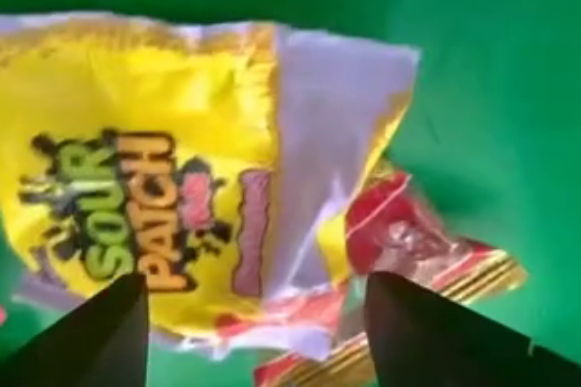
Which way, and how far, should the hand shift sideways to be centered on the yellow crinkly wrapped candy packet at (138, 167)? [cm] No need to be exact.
2 centimeters to the left to line up with the yellow crinkly wrapped candy packet at (138, 167).

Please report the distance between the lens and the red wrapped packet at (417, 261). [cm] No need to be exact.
12 centimeters.

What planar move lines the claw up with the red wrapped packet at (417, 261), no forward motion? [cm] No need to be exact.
Roughly 3 centimeters to the right and 0 centimeters up.

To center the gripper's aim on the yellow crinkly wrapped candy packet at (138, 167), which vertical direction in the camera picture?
Shift up, then it points at the yellow crinkly wrapped candy packet at (138, 167).

